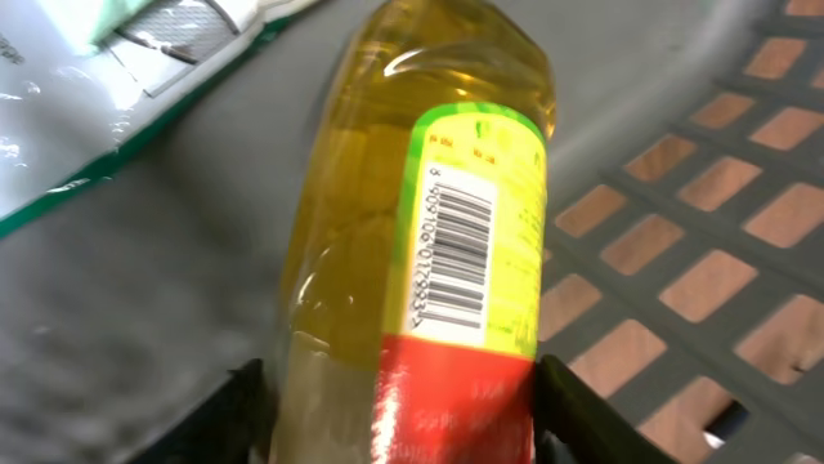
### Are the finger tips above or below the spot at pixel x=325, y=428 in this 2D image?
above

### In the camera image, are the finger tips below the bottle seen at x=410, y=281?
yep

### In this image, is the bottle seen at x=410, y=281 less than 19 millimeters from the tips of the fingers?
nope

